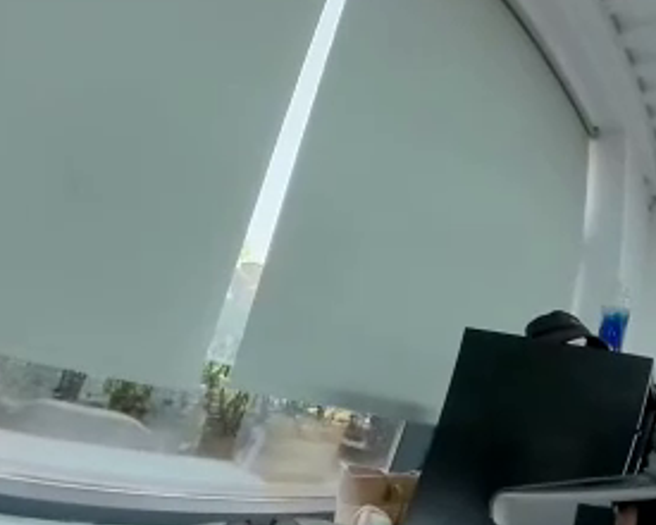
Say the depth of the spot at pixel 344,192.
about 86.6 cm
What's the extra depth of the spot at pixel 370,447 beyond the spot at pixel 130,414?
about 43.3 cm
Please report the distance between the lens and the spot at pixel 94,256.
about 55.5 cm
40 cm: is the spot at pixel 473,402 farther than that from the camera? Answer yes or no.
yes
Estimate depth: the spot at pixel 397,137.
about 98.4 cm
How far off is the spot at pixel 94,256 from the spot at pixel 397,137?
about 79.7 cm
